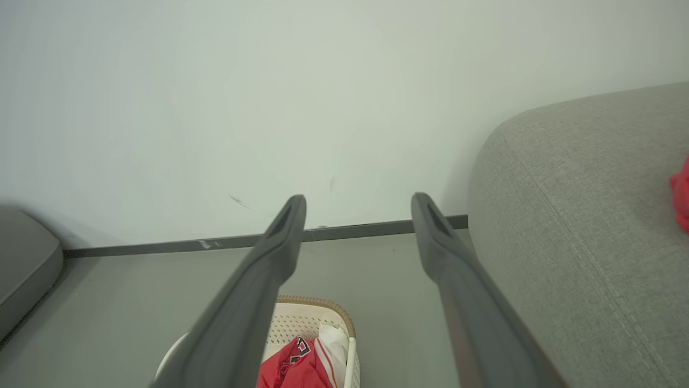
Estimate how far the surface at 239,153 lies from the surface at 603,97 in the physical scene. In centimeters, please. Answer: about 63.0 cm
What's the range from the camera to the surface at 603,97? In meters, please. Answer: about 0.343 m
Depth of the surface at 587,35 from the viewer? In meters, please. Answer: about 0.360 m
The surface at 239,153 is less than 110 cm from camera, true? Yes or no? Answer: yes
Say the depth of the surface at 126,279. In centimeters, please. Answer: about 82.6 cm
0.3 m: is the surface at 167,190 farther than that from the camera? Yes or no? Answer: yes
